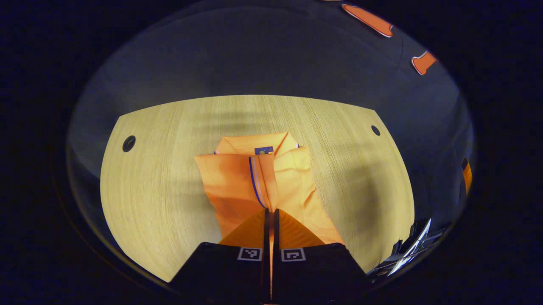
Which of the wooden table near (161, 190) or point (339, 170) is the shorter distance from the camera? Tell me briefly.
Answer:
Going with the wooden table near (161, 190).
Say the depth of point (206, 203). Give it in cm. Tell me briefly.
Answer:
22.4 centimeters.
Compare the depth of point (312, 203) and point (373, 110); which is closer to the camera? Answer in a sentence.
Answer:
Pretty sure it's point (312, 203).
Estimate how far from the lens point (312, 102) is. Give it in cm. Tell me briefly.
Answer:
Close to 37.8 centimeters.
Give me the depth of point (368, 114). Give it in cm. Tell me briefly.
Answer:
Depth: 43.8 centimeters.
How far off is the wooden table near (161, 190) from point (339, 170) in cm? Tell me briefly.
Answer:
Close to 41.4 centimeters.
